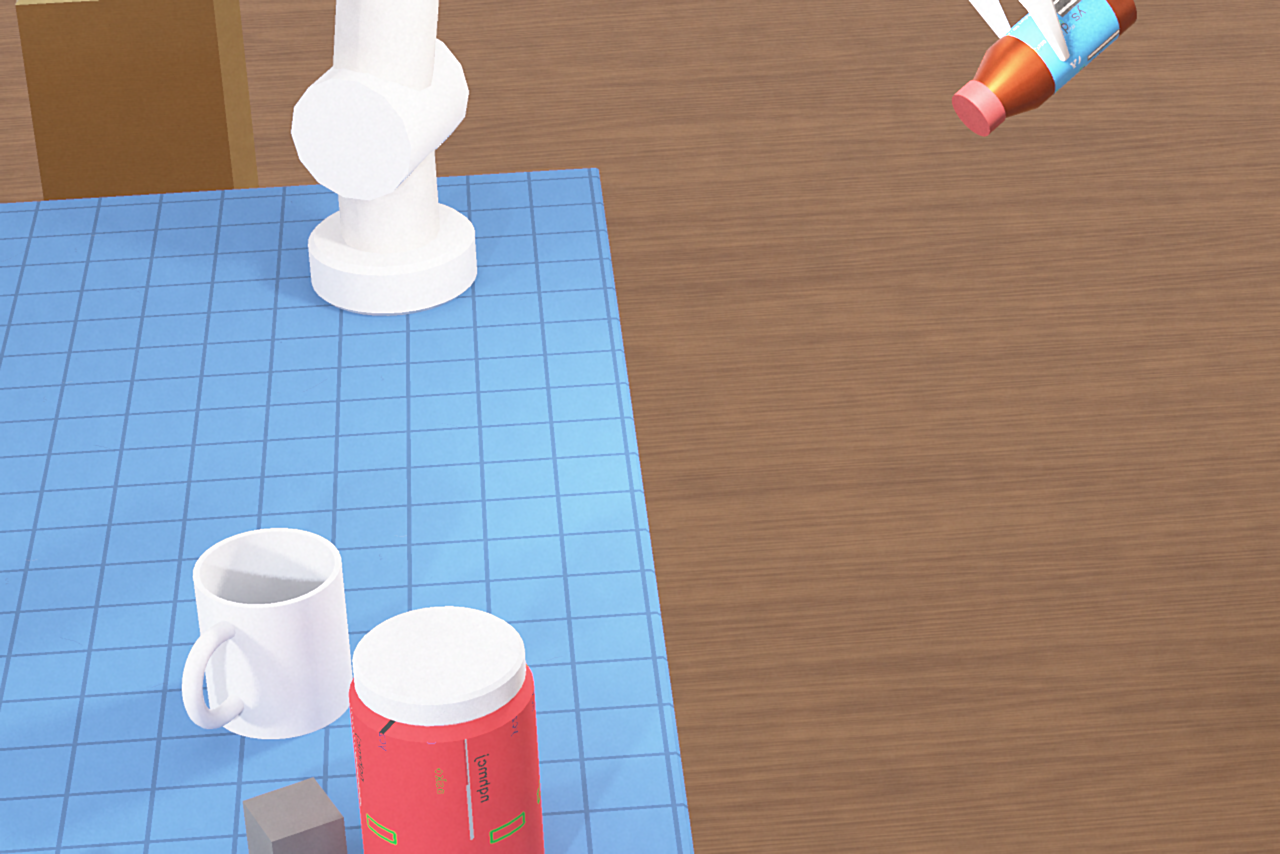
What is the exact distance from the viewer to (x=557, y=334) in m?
1.882

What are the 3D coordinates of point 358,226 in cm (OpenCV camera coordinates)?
(-17.9, -12.8, 190.6)

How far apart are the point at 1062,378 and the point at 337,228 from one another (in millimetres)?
1937

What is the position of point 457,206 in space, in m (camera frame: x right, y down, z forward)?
(-0.125, -0.151, 2.048)

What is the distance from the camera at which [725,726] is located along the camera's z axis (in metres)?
3.120

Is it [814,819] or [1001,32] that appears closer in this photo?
[1001,32]

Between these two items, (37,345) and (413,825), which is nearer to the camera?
(413,825)

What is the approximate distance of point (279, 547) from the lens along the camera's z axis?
60.69 inches

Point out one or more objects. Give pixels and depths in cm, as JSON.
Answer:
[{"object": "bottle", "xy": [1035, 62], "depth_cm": 169.0}]

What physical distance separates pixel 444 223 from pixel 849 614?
143.6 cm

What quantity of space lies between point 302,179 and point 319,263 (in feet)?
8.002

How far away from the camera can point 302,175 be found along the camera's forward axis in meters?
4.335

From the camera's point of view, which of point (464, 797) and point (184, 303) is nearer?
point (464, 797)

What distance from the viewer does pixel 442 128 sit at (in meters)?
1.892

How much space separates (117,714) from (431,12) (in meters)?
0.525

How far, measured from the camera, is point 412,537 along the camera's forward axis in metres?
1.678

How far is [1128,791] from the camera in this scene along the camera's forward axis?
3.000m

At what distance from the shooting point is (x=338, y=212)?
6.447 ft
